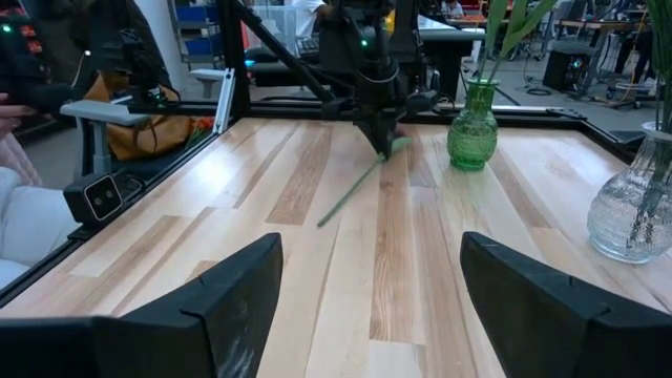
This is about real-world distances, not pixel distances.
The segment joining the point at column 280, row 67 and the point at column 442, row 57 has a length of 53.4 centimetres.
The segment joining the point at column 431, row 134 and the point at column 543, row 206 has a length of 28.5 centimetres.
The segment joining the point at column 564, row 36 and the point at column 376, row 137 has a length of 682.6 centimetres.
Ranking the point at column 376, row 137 and the point at column 431, row 134 by depth, the farther comes out as the point at column 431, row 134.
Of the point at column 280, row 67 and the point at column 564, row 36, the one nearer the lens is the point at column 280, row 67.
